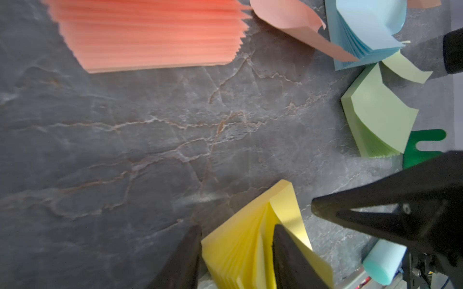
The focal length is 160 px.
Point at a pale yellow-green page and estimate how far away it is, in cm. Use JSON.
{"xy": [384, 114], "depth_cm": 18.0}
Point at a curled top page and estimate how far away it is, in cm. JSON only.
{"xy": [288, 15], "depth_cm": 13.0}
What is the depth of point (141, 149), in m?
0.088
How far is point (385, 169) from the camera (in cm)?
22.1
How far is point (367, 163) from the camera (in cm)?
19.9
